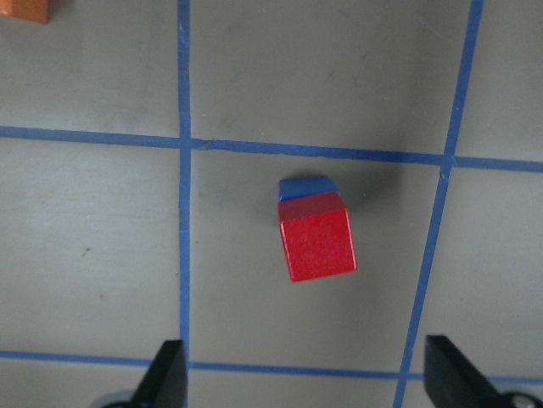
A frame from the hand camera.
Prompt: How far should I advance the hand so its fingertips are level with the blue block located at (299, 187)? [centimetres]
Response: 18.4 cm along the approach axis.

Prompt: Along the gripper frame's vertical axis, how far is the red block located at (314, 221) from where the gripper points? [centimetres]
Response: The gripper should go 3.2 cm up.

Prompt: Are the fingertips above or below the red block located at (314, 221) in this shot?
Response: In the shot, the fingertips are below the red block located at (314, 221).

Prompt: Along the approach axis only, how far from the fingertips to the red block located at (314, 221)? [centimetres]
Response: 12.1 cm.

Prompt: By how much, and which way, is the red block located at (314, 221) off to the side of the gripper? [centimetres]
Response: It's 1.7 cm right.

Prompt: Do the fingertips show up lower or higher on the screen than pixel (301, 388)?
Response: In the photo, the fingertips appear higher than pixel (301, 388).

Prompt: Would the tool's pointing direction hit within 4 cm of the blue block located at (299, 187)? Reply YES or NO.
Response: NO

